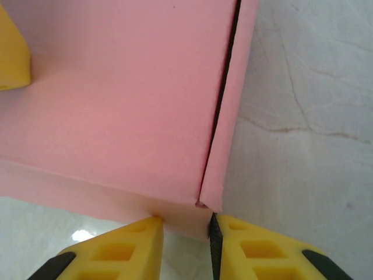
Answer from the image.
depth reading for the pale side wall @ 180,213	0.080 m
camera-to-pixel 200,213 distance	0.075 m
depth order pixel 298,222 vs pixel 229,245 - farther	pixel 298,222
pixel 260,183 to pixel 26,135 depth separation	0.021 m
